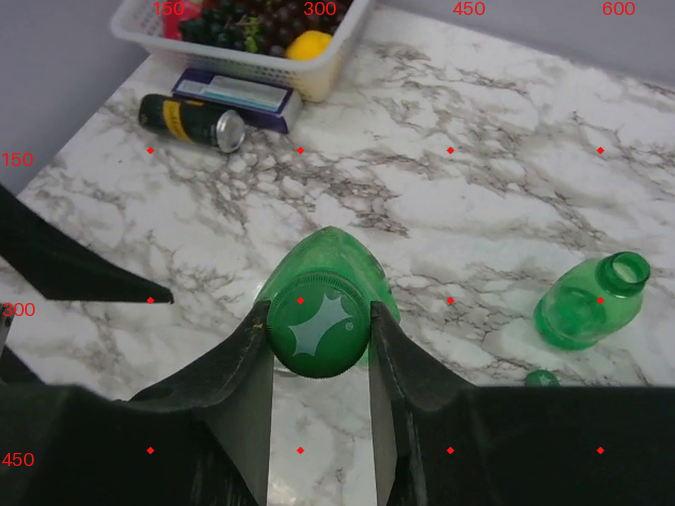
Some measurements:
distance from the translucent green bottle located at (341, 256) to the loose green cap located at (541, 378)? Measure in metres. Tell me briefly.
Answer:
Best guess: 0.325 metres.
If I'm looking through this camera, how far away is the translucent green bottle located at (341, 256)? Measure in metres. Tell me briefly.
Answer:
About 0.161 metres.
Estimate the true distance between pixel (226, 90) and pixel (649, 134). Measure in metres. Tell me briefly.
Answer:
roughly 0.537 metres
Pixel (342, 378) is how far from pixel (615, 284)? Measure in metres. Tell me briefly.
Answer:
The distance is about 0.267 metres.
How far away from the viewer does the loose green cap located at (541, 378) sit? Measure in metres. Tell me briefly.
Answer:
0.396 metres.
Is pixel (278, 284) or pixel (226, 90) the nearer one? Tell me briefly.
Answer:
Looks like pixel (278, 284).
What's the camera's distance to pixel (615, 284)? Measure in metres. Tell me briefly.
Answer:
About 0.286 metres from the camera.
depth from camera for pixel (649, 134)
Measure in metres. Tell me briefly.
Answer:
The camera is 0.488 metres from pixel (649, 134).
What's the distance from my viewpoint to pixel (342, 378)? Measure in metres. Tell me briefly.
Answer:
It's roughly 0.444 metres from the lens.
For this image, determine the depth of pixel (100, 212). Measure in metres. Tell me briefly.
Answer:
I'd say 0.596 metres.
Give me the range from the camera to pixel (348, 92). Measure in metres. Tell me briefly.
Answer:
I'd say 0.599 metres.
